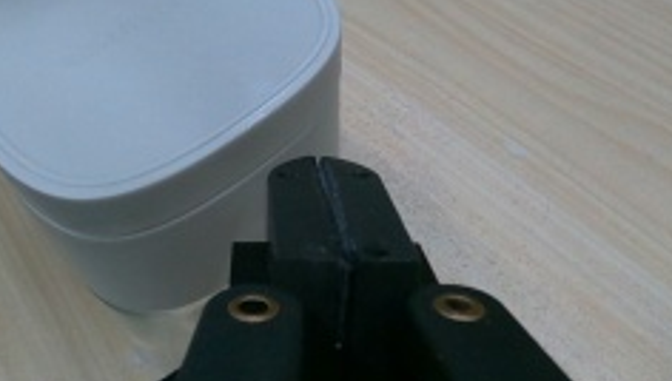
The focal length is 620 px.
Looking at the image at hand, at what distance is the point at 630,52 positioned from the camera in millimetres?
275

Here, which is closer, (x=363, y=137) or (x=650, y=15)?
(x=363, y=137)

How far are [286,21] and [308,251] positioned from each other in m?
0.06

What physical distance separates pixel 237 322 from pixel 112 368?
0.15m

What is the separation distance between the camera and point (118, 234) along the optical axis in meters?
0.11

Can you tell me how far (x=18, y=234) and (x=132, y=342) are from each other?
0.210 ft

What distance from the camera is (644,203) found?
9.21 inches

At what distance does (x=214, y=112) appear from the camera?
0.348ft

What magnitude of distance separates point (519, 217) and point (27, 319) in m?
0.18

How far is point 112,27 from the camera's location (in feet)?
0.39

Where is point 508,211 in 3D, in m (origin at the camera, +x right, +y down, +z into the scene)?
(0.061, 0.007, 0.230)

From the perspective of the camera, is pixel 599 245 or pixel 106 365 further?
pixel 599 245

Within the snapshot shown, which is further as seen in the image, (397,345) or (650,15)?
(650,15)

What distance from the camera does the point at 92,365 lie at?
19.6 cm

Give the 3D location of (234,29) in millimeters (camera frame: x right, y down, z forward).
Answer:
(-20, -31, 117)

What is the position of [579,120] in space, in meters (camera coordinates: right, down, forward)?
(0.094, -0.028, 0.254)

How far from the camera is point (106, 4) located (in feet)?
0.40

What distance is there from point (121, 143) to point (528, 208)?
0.17m

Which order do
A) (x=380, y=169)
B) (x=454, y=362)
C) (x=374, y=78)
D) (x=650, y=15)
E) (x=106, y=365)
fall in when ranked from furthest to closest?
(x=650, y=15), (x=374, y=78), (x=380, y=169), (x=106, y=365), (x=454, y=362)

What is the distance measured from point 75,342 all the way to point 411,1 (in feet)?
0.68

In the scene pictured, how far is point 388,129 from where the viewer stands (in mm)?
249

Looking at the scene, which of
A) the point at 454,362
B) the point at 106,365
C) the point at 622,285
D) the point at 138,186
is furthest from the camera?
the point at 622,285

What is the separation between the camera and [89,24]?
11.8 cm
